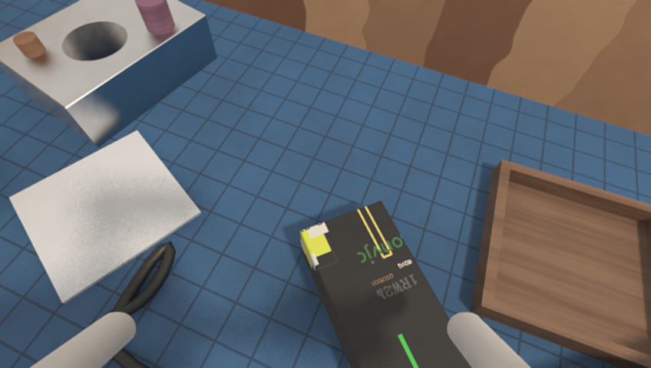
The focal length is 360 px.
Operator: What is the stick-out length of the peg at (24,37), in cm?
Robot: 1.0 cm
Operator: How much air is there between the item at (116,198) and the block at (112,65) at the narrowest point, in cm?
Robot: 0.4 cm
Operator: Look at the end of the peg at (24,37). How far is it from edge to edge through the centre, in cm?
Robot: 1.3 cm
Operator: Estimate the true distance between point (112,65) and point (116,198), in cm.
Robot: 8.6 cm
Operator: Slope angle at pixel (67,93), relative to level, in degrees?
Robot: 0 deg
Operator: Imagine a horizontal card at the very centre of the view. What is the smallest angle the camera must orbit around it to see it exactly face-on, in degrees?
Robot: 31 deg
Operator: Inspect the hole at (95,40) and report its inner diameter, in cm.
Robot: 4.2 cm
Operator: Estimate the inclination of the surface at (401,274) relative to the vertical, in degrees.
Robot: 90 deg
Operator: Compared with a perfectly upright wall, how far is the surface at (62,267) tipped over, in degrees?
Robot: 90 deg
